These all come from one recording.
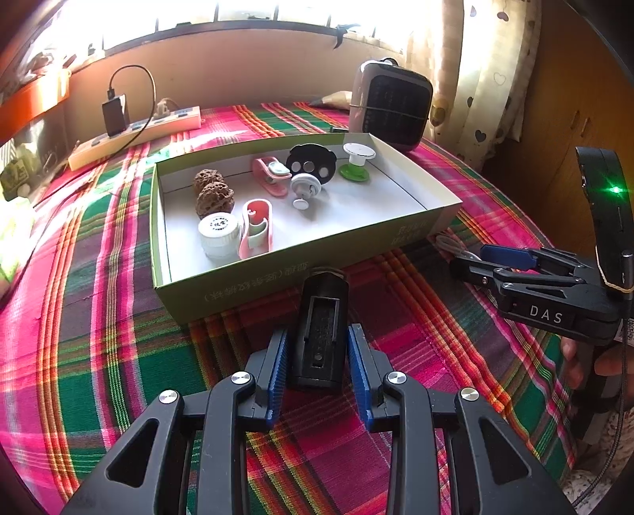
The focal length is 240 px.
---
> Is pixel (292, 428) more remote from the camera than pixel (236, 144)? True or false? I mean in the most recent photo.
false
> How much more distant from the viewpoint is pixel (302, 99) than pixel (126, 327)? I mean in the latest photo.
~0.403 m
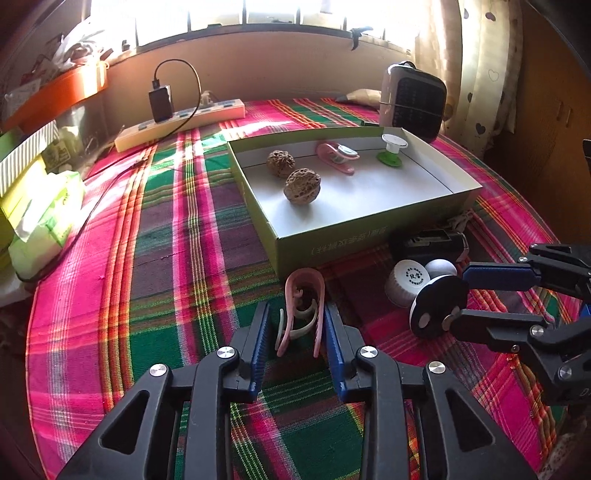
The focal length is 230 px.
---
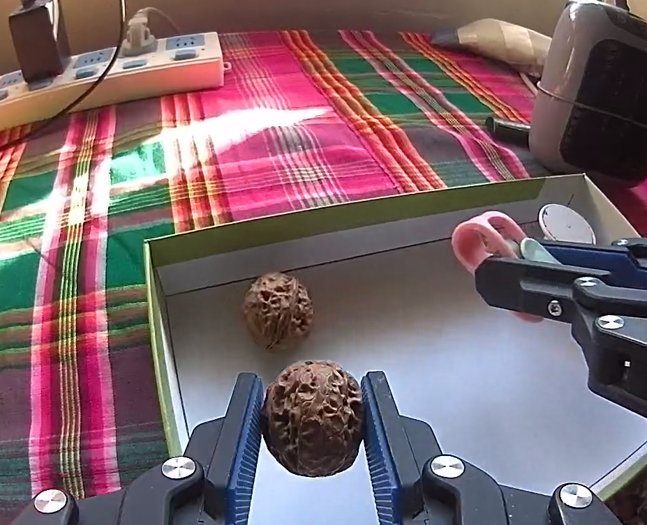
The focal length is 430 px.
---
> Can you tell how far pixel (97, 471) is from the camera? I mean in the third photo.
~0.126 m
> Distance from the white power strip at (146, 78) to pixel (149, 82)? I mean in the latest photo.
~0.004 m
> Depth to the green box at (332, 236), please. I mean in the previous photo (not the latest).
~0.131 m
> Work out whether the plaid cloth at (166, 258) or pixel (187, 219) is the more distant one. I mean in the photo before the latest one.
pixel (187, 219)
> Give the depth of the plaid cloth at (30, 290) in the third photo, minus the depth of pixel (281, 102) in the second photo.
-0.272 m
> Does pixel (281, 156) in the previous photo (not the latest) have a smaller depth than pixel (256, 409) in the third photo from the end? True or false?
false
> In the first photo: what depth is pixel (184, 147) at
~0.258 m
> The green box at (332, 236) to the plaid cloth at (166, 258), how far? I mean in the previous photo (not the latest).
~0.120 m
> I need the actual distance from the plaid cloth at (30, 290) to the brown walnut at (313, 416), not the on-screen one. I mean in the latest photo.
~0.160 m
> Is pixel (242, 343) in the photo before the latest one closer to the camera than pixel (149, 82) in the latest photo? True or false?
true
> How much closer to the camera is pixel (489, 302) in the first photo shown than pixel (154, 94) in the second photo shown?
0.104 m
